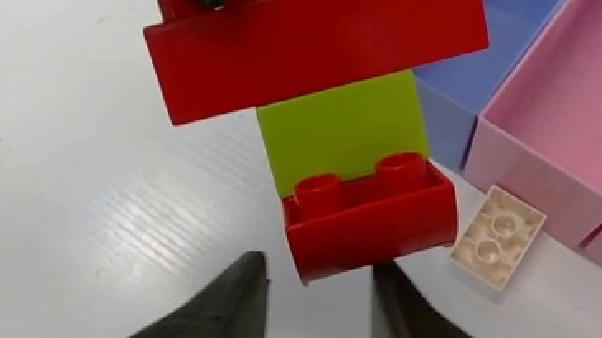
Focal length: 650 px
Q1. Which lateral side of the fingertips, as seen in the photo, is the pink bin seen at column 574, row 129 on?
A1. Right

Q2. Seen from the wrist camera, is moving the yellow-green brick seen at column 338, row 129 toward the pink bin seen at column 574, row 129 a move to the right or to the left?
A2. Right

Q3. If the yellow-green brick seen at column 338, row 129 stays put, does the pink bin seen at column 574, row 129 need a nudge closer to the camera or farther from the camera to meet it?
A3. Closer

